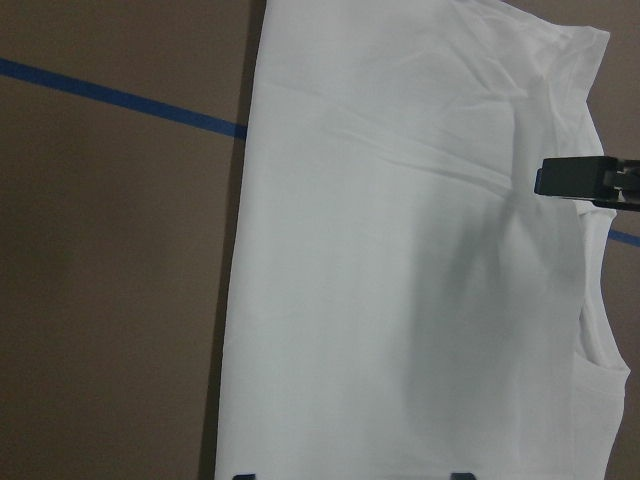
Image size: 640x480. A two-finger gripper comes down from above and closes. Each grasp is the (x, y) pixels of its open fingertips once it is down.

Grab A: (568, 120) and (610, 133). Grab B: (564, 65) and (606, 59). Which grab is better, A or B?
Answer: B

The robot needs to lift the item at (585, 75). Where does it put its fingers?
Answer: [[564, 59], [604, 64]]

